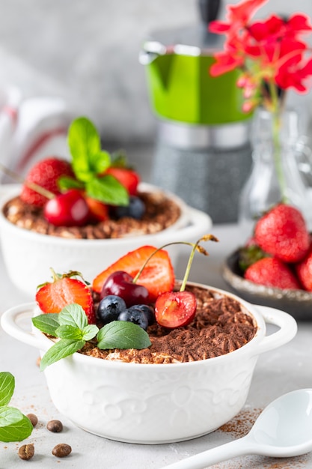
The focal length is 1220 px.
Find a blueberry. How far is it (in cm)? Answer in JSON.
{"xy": [135, 317], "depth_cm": 58.6}
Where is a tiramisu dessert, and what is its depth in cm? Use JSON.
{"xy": [145, 311], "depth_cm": 59.6}
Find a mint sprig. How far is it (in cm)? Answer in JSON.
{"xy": [84, 332], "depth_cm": 56.8}
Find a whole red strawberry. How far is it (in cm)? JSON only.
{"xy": [283, 234], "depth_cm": 71.0}
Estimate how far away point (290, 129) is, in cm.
79.5
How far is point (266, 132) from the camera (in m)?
0.810
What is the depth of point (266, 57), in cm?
73.6
